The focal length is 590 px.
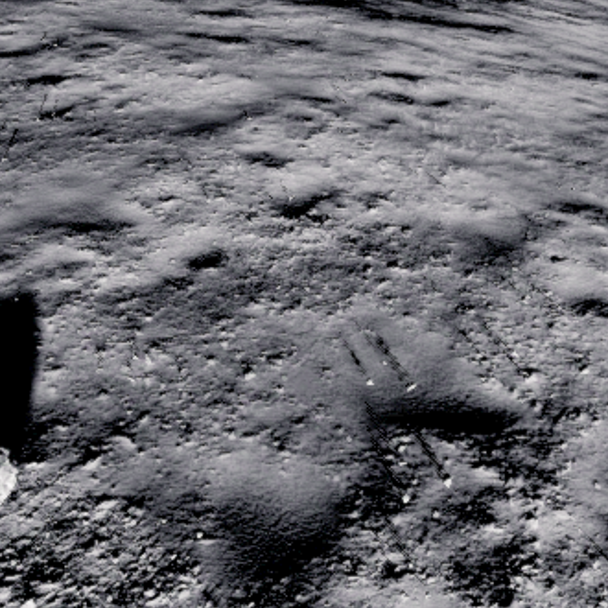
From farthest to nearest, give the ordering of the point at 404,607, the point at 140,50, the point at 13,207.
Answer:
1. the point at 140,50
2. the point at 13,207
3. the point at 404,607

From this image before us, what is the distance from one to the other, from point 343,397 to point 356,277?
5.17ft

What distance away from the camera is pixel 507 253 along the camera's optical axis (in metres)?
6.44

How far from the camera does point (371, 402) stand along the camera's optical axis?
4.72 meters

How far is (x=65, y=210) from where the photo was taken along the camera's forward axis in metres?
6.33

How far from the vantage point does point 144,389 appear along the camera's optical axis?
15.3 feet

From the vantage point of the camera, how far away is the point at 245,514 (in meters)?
3.95

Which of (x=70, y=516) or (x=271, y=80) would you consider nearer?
(x=70, y=516)

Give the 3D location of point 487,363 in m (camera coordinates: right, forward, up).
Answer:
(1.58, 5.15, -0.49)

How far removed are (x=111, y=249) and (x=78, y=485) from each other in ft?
8.54

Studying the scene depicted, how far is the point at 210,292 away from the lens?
5623 mm

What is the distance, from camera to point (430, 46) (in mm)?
11471

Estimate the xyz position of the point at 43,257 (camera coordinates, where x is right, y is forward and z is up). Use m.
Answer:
(-2.54, 5.74, 0.48)

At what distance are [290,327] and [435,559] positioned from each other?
2.23 metres

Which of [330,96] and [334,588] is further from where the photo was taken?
[330,96]

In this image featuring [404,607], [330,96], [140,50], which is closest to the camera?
[404,607]

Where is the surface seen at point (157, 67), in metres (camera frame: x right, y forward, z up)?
(-2.35, 9.15, 3.82)

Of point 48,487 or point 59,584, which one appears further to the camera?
point 48,487

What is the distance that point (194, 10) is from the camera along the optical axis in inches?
449

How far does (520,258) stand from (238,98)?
4.73 metres

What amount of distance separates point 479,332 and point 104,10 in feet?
32.0

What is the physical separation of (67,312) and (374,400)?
281cm

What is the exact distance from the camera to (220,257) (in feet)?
19.7
